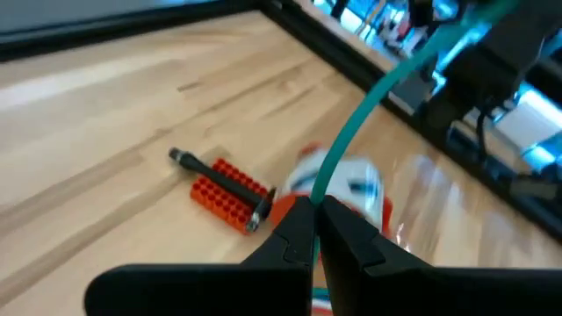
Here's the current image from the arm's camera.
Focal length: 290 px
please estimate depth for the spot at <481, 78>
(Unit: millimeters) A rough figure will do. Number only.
370
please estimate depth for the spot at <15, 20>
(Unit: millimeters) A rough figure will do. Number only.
282
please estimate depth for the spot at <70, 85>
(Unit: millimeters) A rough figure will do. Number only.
275
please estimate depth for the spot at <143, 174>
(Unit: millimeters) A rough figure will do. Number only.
248
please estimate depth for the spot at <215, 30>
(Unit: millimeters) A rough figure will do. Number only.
426
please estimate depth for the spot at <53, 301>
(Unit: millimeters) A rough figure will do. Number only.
176
